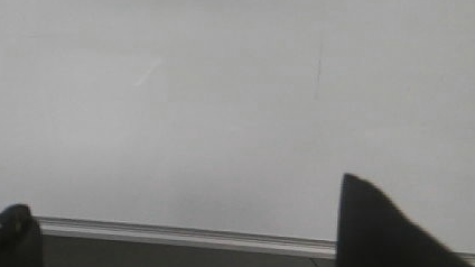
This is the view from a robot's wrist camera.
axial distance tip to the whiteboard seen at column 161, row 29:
0.23 m
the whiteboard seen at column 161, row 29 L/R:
Left
